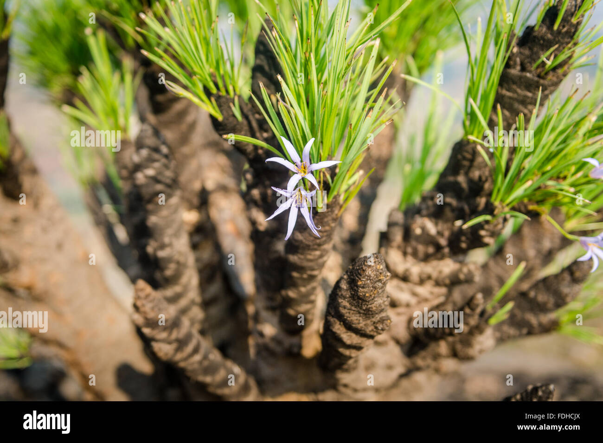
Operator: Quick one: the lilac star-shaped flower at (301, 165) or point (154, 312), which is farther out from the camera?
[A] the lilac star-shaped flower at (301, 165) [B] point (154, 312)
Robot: [B]
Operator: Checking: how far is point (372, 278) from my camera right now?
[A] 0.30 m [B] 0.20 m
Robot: [A]
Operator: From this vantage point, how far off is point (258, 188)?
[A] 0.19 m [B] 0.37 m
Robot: [B]
